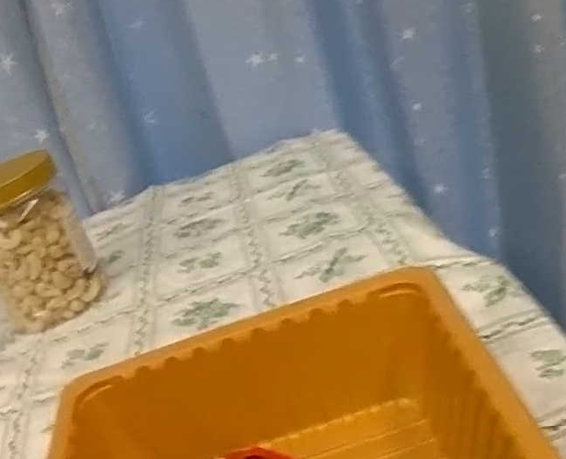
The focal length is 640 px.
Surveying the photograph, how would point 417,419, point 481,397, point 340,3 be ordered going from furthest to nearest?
1. point 340,3
2. point 417,419
3. point 481,397

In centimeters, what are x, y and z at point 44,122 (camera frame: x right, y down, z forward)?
(-29.8, -14.5, 77.9)

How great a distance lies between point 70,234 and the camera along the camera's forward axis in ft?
1.811

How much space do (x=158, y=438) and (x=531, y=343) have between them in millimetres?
220

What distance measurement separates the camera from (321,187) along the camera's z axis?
2.096 ft

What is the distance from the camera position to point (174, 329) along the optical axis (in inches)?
18.78

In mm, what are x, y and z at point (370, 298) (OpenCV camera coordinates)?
(46, 36, 337)

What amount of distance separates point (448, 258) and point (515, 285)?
62mm

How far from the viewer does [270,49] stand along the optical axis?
798mm

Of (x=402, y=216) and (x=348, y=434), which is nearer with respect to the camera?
(x=348, y=434)

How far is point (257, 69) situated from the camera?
0.809 meters

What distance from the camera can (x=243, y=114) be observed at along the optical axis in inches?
32.71

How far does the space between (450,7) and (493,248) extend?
0.399 m

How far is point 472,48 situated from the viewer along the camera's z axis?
0.887 metres

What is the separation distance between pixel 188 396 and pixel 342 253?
0.201 m

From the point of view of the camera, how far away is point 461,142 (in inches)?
37.20

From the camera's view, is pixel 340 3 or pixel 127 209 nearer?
pixel 127 209

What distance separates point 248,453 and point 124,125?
611 millimetres

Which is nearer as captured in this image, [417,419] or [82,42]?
[417,419]

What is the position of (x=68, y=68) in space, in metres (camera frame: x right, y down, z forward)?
(-0.266, -0.209, 0.768)

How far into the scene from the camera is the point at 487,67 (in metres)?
0.896

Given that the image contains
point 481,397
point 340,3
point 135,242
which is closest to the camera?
point 481,397

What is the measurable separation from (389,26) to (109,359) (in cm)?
61.2
